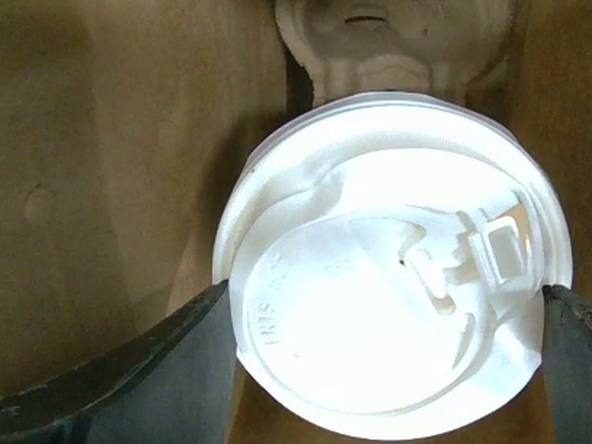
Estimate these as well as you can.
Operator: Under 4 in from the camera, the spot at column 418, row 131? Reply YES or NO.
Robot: NO.
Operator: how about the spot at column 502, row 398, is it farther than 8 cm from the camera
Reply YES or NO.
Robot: YES.
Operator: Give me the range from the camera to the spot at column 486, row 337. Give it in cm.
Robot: About 14.3 cm.
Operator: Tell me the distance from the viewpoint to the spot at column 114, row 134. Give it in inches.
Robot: About 5.4 in.
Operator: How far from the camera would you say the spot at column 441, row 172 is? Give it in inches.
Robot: About 5.1 in.
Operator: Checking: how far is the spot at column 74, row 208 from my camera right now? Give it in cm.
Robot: About 12.6 cm.
